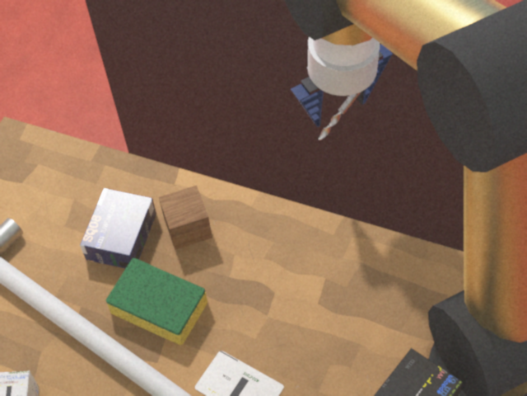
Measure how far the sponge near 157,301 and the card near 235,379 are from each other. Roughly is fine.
~13 centimetres
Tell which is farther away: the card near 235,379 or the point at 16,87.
The point at 16,87 is further.
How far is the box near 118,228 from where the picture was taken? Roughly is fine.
Roughly 124 centimetres.
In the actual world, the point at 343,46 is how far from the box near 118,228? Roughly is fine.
approx 36 centimetres
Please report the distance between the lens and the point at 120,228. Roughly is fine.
124 centimetres or so.
